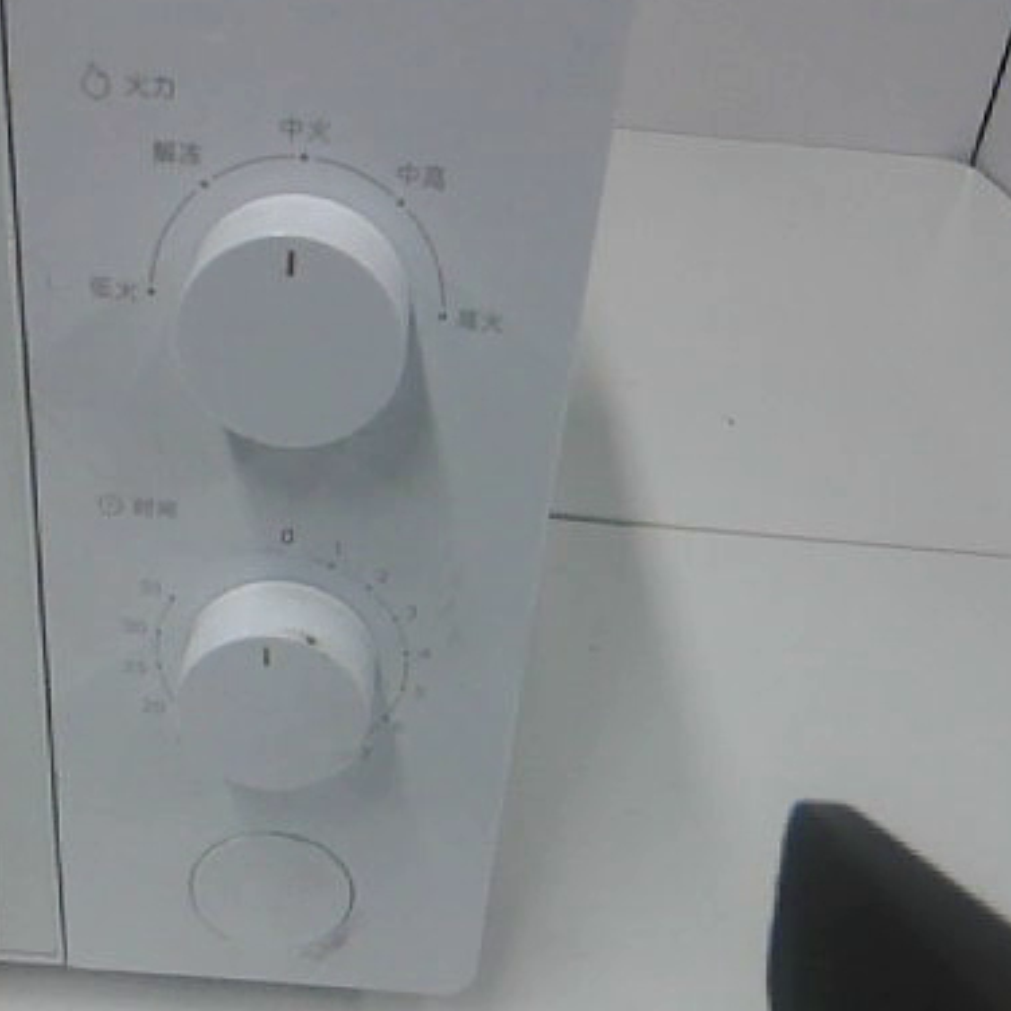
open gripper how much for the round button?
=> The real width of the round button is roughly 35 millimeters.
I want to know how far the round button is from the camera.
=> The round button sits 291 millimeters from the camera.
